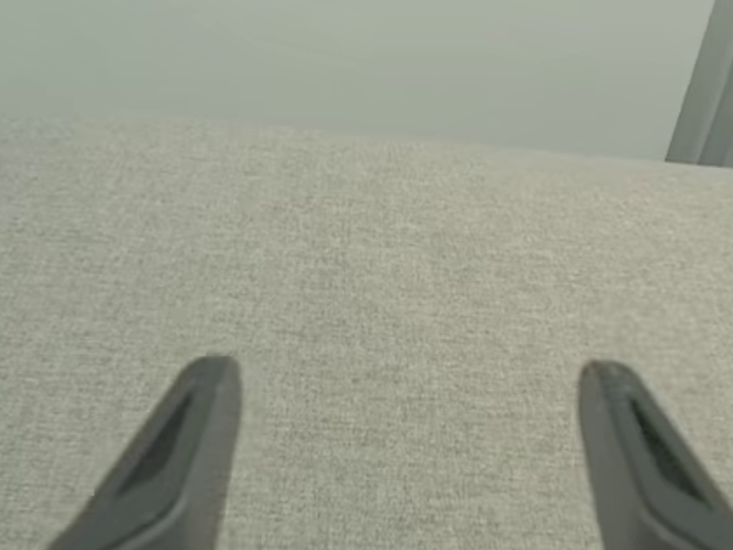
<question>Let me know the depth of the spot at 697,540.</question>
<answer>about 7.4 cm</answer>
<question>Tell me the distance from the camera to the spot at 561,184.</question>
<answer>about 39.7 cm</answer>
<question>Depth estimate for the spot at 309,386, please.</question>
<answer>about 25.2 cm</answer>
<question>Next: the spot at 51,11 or the spot at 424,372, which is closer to the camera?</question>
<answer>the spot at 424,372</answer>
<question>How much distance lies between the spot at 309,386 and the spot at 51,11, point to point?</question>
<answer>about 56.7 cm</answer>
<question>Compute the depth of the spot at 709,360 in camera coordinates.</question>
<answer>about 27.8 cm</answer>
<question>Determine the distance from the spot at 709,360 to the spot at 697,540.</question>
<answer>about 22.1 cm</answer>
